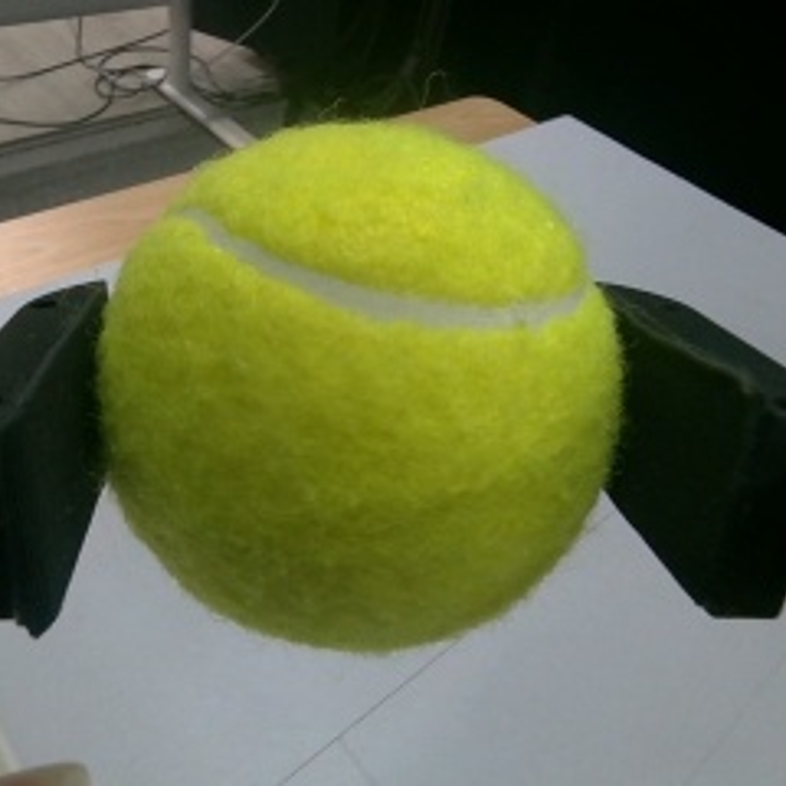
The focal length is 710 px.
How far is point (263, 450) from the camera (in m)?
0.08
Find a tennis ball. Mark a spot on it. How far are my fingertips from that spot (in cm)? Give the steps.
Where the fingertips would meet: pixel (332, 362), depth ≈ 10.8 cm
Tennis ball: pixel (361, 348), depth ≈ 7.5 cm
Ahead = object depth − fingertip depth = 7.5 − 10.8 = -3.3 cm
Right of the fingertips ≈ 0.2 cm
Down from the fingertips ≈ 0.0 cm
Total distance = √(ahead² + right² + down²) = √((-3.3)² + 0.2² + 0.0²) = 3.3 cm
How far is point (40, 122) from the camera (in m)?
1.94
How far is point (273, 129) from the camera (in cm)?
207.1
